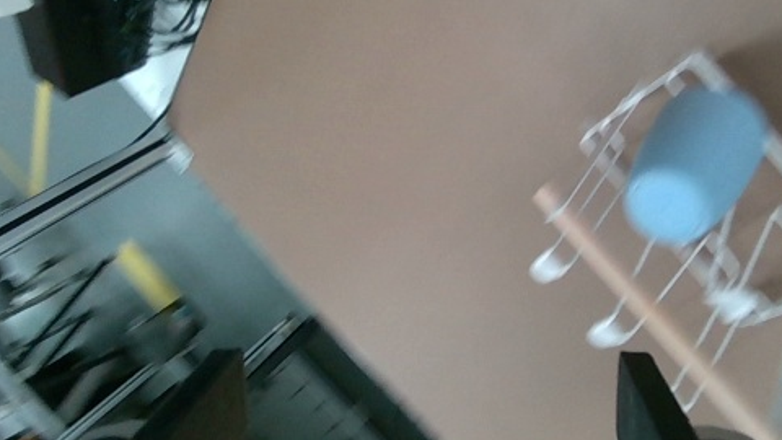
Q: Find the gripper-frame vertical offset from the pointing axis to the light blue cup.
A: up: 0.039 meters
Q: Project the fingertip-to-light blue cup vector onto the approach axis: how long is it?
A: about 0.215 meters
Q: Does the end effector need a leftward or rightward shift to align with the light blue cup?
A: right
